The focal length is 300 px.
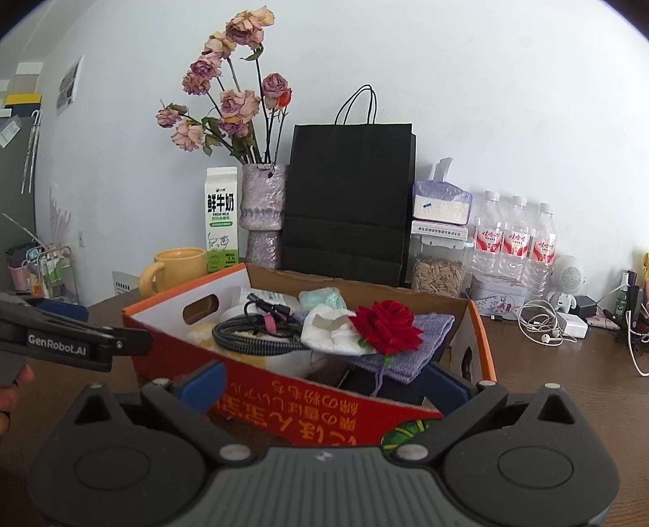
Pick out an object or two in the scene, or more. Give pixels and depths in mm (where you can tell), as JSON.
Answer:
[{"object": "red rose", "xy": [385, 326], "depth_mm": 227}, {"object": "cable", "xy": [259, 339]}]

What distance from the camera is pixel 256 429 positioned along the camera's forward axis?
220 mm

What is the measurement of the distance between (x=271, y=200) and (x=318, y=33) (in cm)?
47.6

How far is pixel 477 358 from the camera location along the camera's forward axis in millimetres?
238

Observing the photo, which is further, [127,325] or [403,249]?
[403,249]

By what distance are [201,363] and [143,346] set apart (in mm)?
47

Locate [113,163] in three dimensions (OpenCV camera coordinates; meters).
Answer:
(-0.903, -0.548, 0.962)

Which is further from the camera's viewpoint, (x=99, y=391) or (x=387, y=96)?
(x=387, y=96)

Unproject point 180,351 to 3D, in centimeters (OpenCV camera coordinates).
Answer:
(-11.5, 4.7, 21.7)

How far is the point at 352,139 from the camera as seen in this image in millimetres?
528

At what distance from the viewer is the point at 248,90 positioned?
479mm

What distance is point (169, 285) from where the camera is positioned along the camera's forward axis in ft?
1.467

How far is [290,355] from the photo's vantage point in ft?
0.773

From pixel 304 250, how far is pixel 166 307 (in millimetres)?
360

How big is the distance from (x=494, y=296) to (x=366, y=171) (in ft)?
1.068

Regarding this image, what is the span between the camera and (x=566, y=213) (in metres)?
0.480

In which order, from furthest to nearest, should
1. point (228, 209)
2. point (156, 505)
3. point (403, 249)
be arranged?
point (228, 209) > point (403, 249) > point (156, 505)

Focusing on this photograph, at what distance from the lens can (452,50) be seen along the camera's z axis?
0.466 metres
